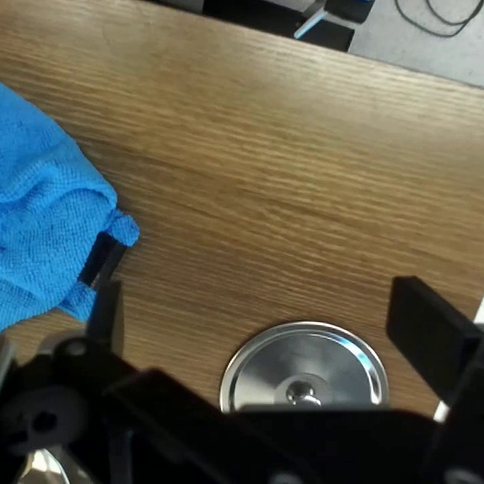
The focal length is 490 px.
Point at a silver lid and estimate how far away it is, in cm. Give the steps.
Pixel: (305, 364)
Endpoints: (226, 368), (379, 362)
Apparent size = sqrt((379 - 226)**2 + (368 - 362)**2) = 153 px
True size ~ 9.0 cm
Distance from the camera = focal length * true size / apparent size = 490 * 9.0 / 153 = 28.8 cm
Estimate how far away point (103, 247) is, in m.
0.270
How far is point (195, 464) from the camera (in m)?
0.075
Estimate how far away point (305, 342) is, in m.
0.289
